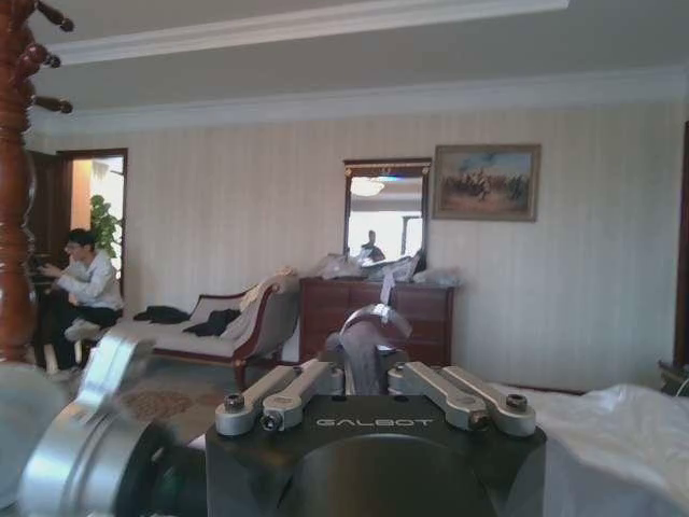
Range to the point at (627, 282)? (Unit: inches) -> 124.0 inches
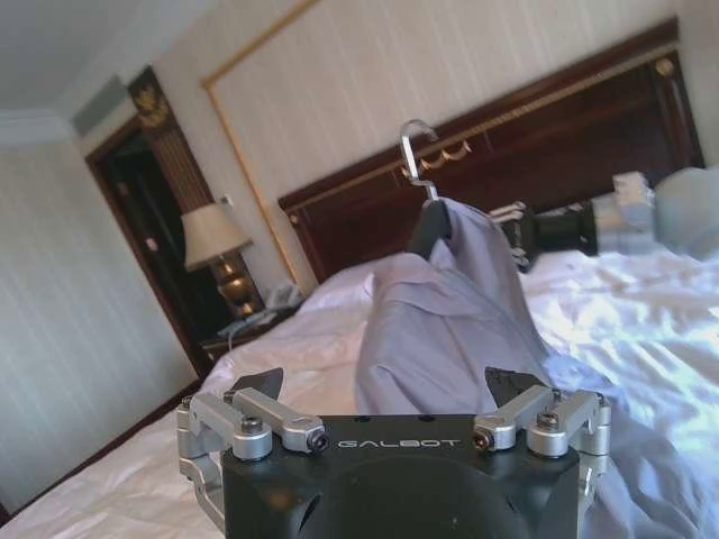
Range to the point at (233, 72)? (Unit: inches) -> 98.5 inches
